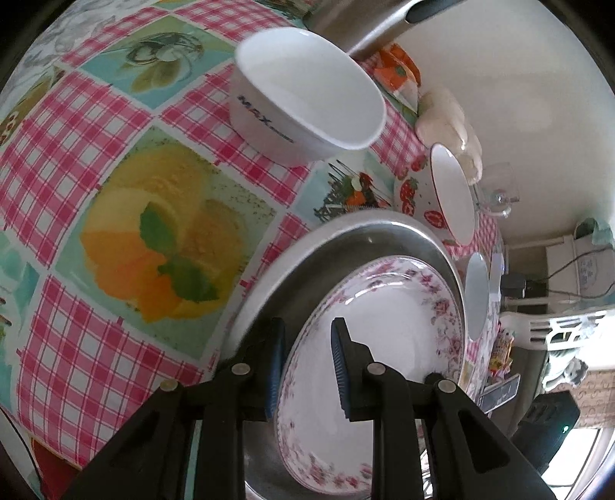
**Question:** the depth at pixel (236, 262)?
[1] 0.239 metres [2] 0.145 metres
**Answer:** [2] 0.145 metres

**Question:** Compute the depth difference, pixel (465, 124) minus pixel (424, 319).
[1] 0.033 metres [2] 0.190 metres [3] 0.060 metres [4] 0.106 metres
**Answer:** [4] 0.106 metres

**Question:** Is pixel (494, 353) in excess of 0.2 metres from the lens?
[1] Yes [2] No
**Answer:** [1] Yes

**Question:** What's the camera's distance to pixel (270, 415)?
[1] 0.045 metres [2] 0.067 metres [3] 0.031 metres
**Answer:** [2] 0.067 metres

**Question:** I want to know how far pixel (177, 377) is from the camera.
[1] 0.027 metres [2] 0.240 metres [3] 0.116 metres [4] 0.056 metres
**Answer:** [3] 0.116 metres

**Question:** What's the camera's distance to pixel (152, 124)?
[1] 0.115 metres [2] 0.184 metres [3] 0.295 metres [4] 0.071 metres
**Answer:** [1] 0.115 metres

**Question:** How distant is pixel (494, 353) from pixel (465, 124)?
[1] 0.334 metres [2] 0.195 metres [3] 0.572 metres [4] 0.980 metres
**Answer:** [3] 0.572 metres

